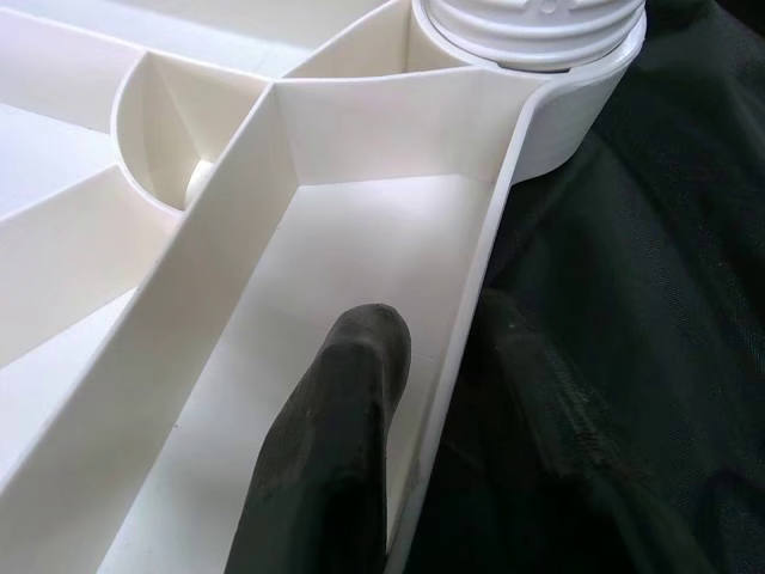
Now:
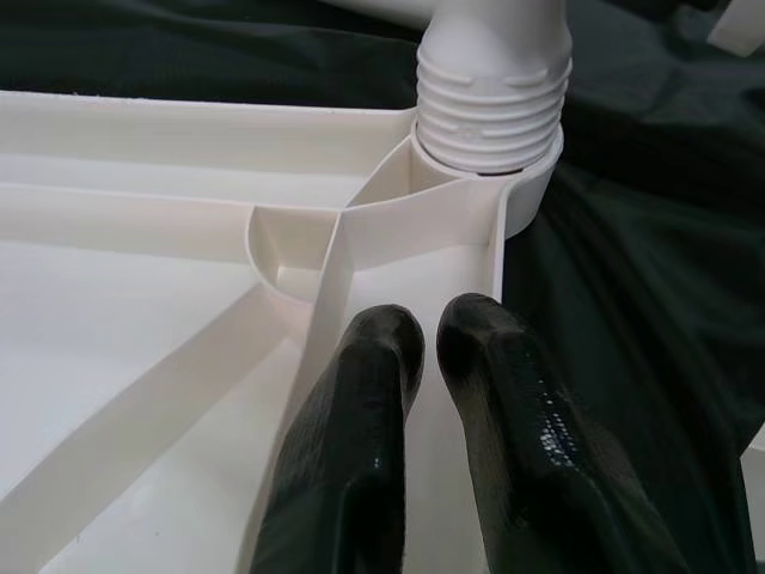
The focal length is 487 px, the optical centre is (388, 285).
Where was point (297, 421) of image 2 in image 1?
on the gripper
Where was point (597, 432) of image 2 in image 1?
on the gripper
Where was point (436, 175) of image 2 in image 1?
[437, 55]
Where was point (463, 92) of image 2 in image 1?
out of view
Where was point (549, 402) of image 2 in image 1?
on the gripper
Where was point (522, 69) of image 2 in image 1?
out of view
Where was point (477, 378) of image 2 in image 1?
on the gripper
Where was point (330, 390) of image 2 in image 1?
on the gripper
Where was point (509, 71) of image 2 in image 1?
out of view
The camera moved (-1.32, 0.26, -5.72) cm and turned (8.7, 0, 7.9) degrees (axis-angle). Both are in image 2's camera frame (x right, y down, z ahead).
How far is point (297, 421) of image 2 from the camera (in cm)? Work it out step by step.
Match in image 1: it moves with the camera, so can't triangulate
Depth by eye ~ 7.1 cm
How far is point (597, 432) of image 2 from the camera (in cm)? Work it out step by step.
Match in image 1: it moves with the camera, so can't triangulate
Depth by eye ~ 6.2 cm
